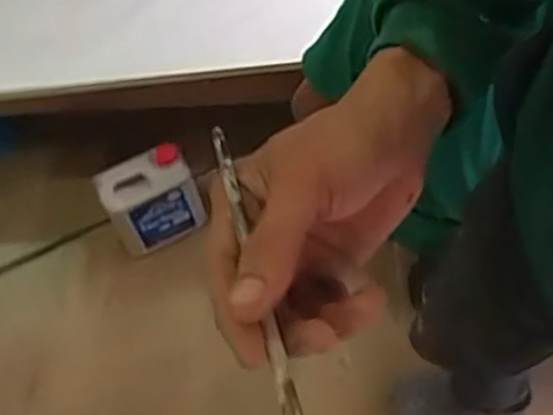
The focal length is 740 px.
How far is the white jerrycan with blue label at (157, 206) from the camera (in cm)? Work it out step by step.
Edges: (109, 219), (194, 179)
Physical size ≈ 19.6 cm
Size in pixels = √((194 - 109)² + (219 - 179)²) = 94 px
Distance from the camera = focal length · physical size / size in pixels = 740 · 19.6 / 94 = 154.3 cm
